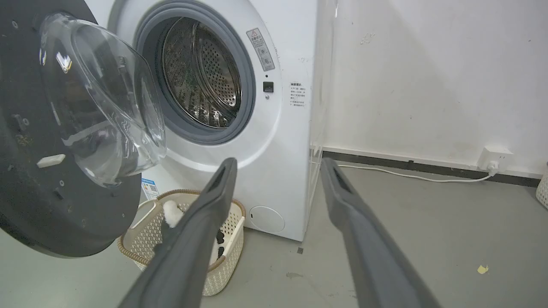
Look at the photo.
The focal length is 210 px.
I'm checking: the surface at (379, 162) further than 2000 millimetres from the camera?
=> No
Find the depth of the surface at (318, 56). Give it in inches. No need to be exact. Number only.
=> 16
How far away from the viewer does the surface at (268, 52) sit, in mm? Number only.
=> 413
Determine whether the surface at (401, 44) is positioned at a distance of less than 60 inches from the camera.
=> Yes
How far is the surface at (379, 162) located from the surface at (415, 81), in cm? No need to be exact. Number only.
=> 38
